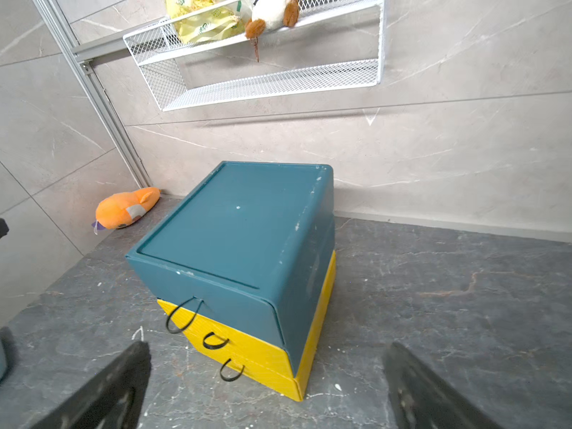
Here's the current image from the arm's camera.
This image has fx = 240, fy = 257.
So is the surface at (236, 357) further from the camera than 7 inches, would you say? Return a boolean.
true
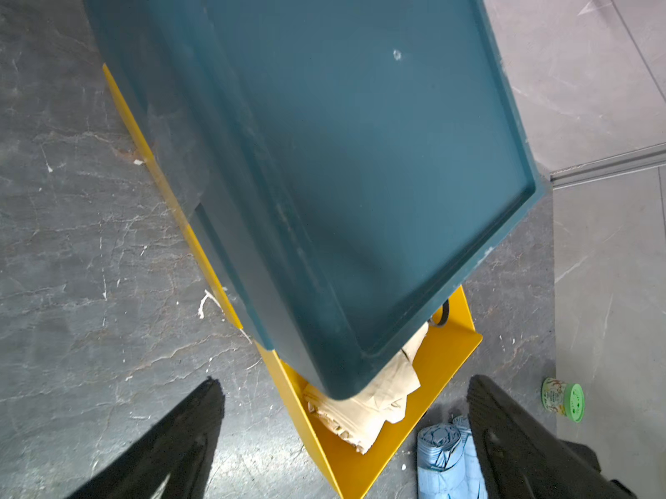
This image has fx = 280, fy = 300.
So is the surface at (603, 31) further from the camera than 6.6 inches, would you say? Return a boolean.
true
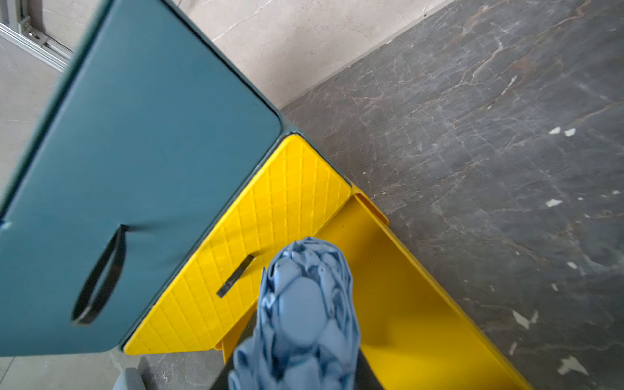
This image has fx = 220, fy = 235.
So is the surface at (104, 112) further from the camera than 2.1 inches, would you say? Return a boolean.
true
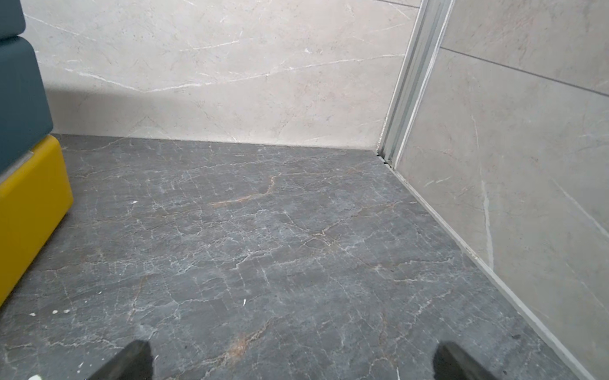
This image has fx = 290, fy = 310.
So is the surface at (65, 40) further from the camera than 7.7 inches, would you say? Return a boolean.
true
